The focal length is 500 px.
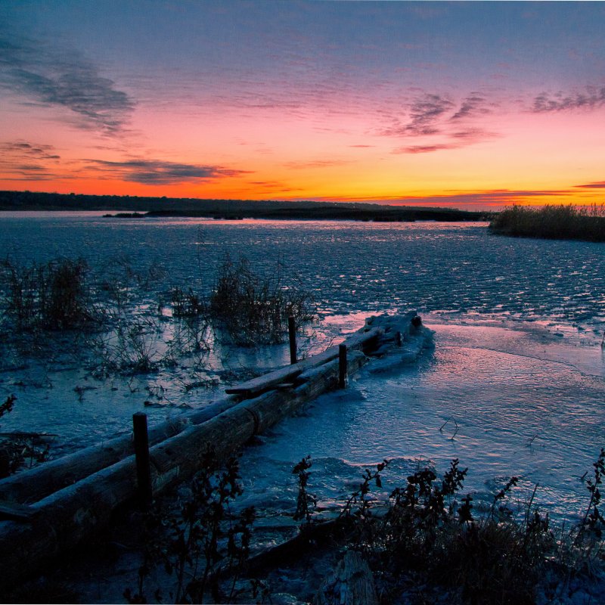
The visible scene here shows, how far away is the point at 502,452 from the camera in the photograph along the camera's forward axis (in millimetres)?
4359

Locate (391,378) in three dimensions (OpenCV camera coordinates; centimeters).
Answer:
(116, 99, 656)

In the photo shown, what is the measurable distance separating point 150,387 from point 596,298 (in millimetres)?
10149

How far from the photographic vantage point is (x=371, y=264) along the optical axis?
18.0 m

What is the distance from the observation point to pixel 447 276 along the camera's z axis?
15.1 meters

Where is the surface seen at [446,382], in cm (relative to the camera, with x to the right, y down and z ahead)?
(180, 100, 629)

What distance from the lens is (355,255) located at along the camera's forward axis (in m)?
21.2

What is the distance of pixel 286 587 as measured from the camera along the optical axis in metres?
2.70

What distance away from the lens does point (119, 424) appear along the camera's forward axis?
493cm

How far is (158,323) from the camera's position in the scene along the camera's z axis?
9406mm

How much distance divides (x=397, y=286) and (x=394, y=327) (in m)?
5.58

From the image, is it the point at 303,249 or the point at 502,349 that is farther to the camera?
the point at 303,249

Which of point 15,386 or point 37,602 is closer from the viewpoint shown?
point 37,602

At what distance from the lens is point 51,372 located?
6.57 metres

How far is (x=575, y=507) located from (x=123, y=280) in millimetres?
12631

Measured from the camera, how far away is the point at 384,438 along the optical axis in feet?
15.4

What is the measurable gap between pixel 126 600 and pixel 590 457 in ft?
12.4

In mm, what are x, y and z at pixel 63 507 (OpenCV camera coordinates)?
(-1372, 1176, 2885)

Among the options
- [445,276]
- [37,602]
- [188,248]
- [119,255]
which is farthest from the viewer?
[188,248]

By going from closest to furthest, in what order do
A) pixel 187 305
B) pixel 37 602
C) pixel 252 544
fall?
1. pixel 37 602
2. pixel 252 544
3. pixel 187 305

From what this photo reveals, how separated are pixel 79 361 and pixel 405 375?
14.9 ft

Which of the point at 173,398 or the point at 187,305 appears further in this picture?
the point at 187,305

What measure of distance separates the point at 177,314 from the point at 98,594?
7519 millimetres
